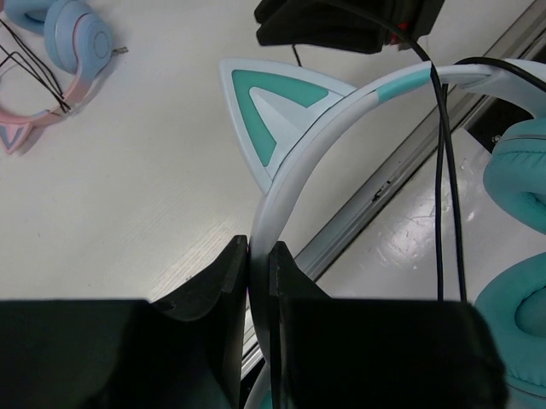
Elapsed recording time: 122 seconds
What is the distance between the camera and point 318,226? Tell me briefly.
Answer:
Around 458 mm.
Which of these two is further from the camera: point 322,77, point 303,192? Tell me briefly.
Answer:
That would be point 303,192.
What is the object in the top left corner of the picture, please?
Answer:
Pink and blue cat-ear headphones
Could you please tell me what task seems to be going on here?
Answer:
The gripper seems to be grasping or handling one of the items in front of it, a white and teal cat-ear headset.
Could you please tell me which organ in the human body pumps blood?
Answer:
The heart
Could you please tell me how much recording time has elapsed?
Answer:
The elapsed recording time is 122 seconds.
If I'm looking through this camera, how far away is point 276,168? Tell me briefly.
Answer:
124 mm, roughly.
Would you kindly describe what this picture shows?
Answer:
Dark gripper fingers are closed around the white band of a pair of teal cat-ear headphones, with a pink and blue pair lying on a pale surface nearby.
How much distance separates the camera from the headband at 281,183? Tell me briefly.
Answer:
Looks like 123 mm.
